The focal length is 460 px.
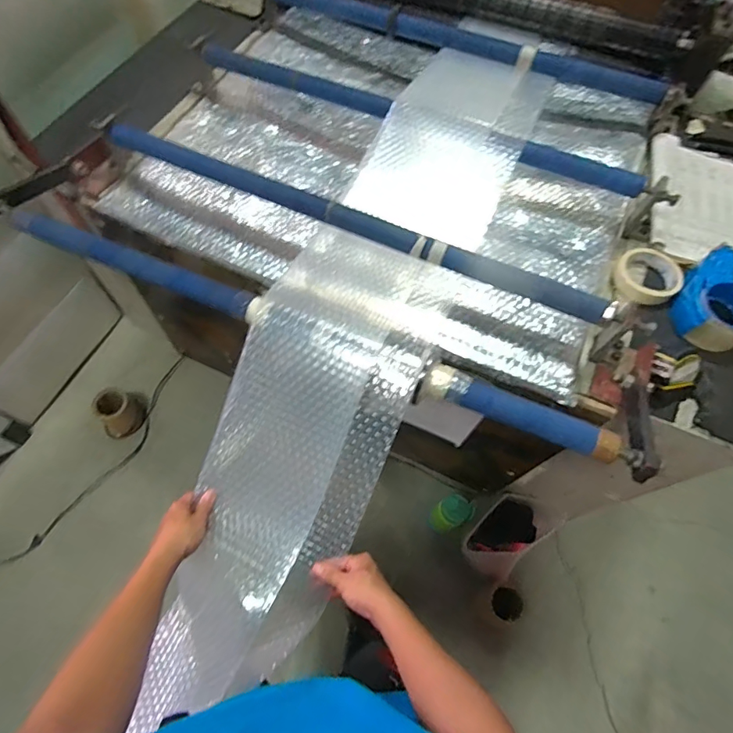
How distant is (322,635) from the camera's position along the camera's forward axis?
3.742ft

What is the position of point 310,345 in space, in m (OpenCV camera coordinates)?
(-0.072, -0.027, 0.582)

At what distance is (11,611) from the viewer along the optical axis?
3.841 feet

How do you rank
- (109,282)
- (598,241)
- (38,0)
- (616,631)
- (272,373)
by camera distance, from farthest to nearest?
(109,282) → (616,631) → (38,0) → (598,241) → (272,373)

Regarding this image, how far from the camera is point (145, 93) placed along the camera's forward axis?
2.923 feet

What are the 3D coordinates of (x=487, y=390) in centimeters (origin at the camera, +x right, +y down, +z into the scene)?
(14.2, 2.8, 55.6)

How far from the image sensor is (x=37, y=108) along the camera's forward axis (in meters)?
1.02

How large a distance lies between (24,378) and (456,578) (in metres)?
1.32

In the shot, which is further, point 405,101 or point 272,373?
point 405,101

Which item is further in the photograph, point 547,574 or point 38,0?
point 547,574

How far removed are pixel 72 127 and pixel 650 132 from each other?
1.11 metres

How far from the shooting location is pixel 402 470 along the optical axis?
52.55 inches

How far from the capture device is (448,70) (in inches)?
33.98

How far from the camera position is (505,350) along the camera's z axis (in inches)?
27.07

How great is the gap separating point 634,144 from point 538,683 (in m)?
1.23

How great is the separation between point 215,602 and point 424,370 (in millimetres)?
442

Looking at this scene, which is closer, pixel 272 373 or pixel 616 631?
pixel 272 373

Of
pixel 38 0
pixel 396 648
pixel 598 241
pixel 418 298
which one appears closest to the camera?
pixel 396 648

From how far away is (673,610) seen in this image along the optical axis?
1.31m

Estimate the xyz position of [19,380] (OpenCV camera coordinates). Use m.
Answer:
(-0.983, 0.039, 1.251)

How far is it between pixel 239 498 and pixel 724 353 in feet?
2.48

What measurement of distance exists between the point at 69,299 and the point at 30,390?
288mm

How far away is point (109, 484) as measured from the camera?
1.32m
